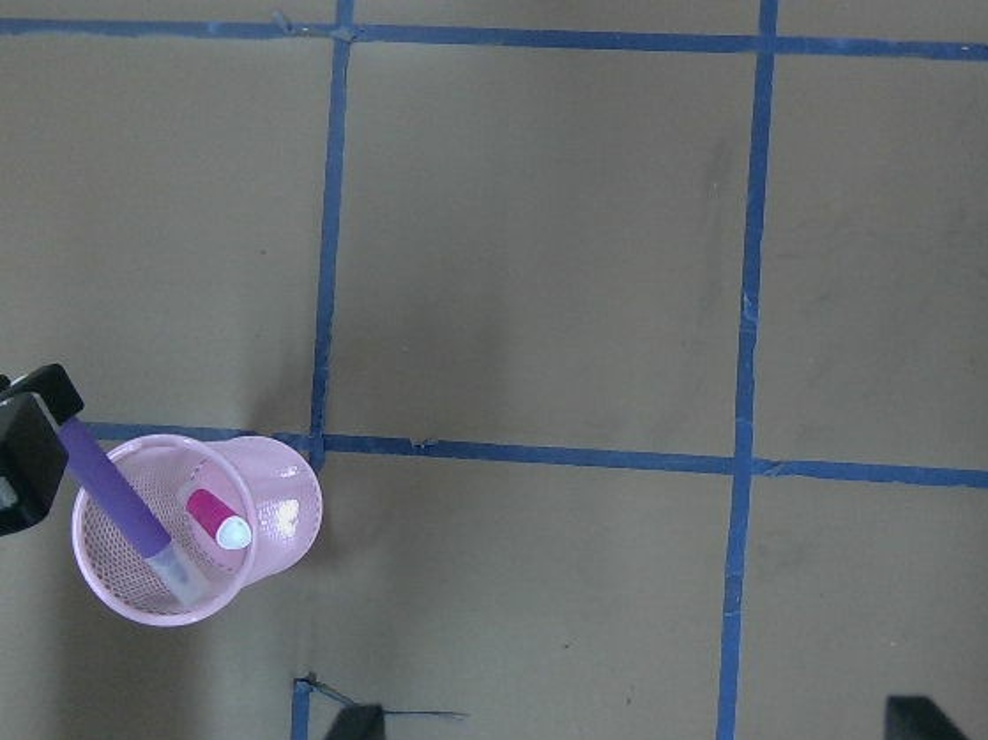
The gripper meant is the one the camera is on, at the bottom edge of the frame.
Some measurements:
### Estimate the left/right move needed to align the gripper with the pink cup. In m, please.
0.170 metres left.

### What is the remaining forward travel for the fingers to reach the pink cup in m?
0.251 metres.

